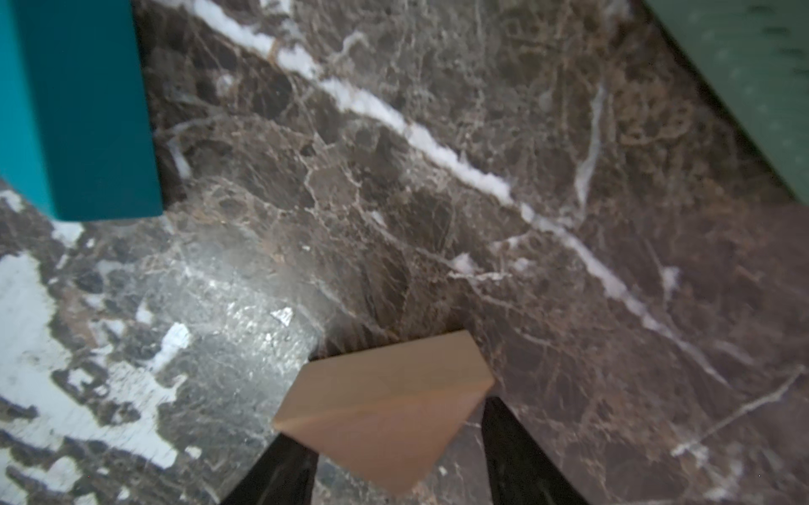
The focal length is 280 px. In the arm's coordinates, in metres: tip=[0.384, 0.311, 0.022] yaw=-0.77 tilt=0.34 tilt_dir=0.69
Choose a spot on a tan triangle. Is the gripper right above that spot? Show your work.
Tan triangle: pixel (384, 407)
Where the gripper would land: (402, 397)
Gap right in the image ≈ -0.007 m
Gap up in the image ≈ 0.016 m (measured parallel to the ground, though from here the point appears below the landing spot)
Image right, in the arm's axes = (cos(yaw), sin(yaw)) = (cos(-0.77), sin(-0.77)) = (0.718, -0.696)
Image up, in the arm's axes = (-sin(yaw), cos(yaw)) = (0.696, 0.718)
Move = gap right * image right + gap up * image up = -0.007 * (0.718, -0.696) + 0.016 * (0.696, 0.718) = (0.006, 0.016) m
Target = tip + move = (0.384, 0.311) + (0.006, 0.016) = (0.390, 0.327) m
Length of the move = sqrt(0.006^2 + 0.016^2) = 0.017 m
Lined up (within 0.02 m)? 0.017 < 0.02, so yes
